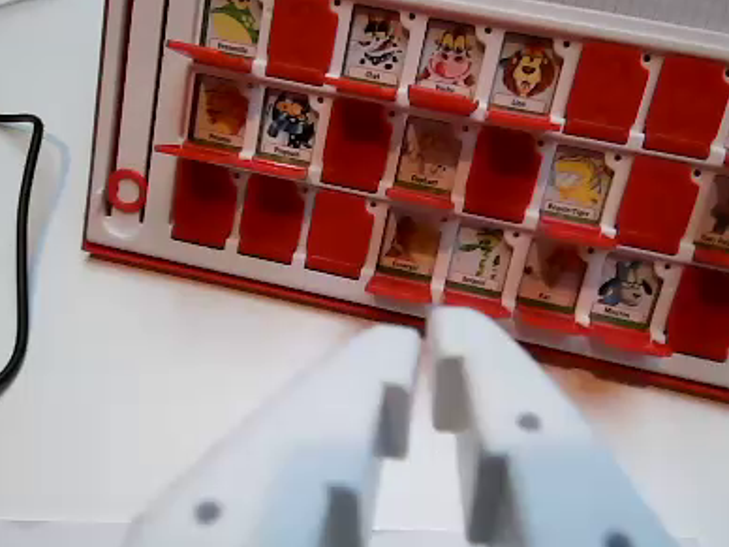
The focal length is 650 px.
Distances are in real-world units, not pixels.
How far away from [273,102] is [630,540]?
24.1 cm

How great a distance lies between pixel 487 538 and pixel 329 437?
0.023 m

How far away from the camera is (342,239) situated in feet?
0.940

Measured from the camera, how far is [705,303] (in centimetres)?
27.2

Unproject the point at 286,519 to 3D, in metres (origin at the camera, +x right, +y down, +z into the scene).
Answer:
(-0.008, 0.025, 0.066)

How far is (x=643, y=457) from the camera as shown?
268 millimetres

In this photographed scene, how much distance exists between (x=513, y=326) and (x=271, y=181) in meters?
0.124

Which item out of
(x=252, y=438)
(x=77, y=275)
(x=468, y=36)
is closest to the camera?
(x=252, y=438)

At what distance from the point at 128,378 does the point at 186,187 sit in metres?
0.086

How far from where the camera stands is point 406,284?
28.7 cm

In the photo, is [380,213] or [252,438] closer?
[252,438]

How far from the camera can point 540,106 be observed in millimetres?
265

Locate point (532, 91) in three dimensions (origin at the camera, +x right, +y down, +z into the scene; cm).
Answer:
(6.8, -7.4, 26.4)

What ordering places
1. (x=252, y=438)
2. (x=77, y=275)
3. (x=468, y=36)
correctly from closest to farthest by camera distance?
1. (x=252, y=438)
2. (x=468, y=36)
3. (x=77, y=275)

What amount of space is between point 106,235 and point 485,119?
176 mm

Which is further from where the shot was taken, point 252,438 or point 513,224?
point 513,224

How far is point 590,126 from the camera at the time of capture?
25.9 centimetres

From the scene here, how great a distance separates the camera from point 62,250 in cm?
30.5

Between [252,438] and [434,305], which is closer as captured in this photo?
[252,438]

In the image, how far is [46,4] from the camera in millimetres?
398

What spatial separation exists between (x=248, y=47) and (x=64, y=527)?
20.0 cm

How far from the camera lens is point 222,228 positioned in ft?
0.956

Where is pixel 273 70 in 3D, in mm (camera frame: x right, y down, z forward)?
(-38, -85, 269)
